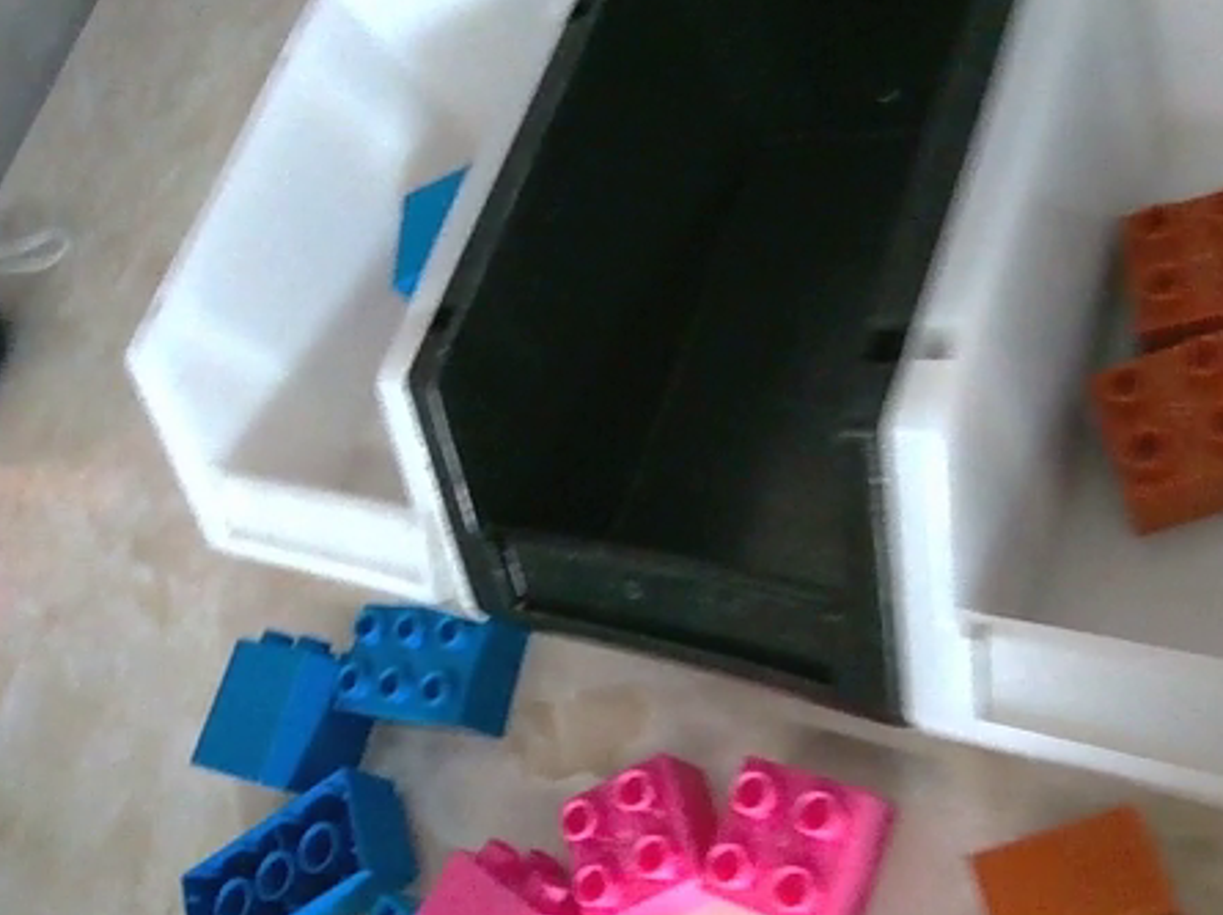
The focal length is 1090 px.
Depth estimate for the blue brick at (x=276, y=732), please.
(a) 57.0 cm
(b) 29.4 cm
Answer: b
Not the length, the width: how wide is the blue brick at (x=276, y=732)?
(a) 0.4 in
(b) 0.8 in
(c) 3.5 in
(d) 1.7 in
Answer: d
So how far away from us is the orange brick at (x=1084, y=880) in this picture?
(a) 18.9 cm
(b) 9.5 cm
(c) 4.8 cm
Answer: a
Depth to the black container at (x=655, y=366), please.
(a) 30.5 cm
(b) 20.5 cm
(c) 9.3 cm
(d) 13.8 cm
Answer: a
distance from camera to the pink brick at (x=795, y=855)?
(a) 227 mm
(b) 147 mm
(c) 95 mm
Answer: a
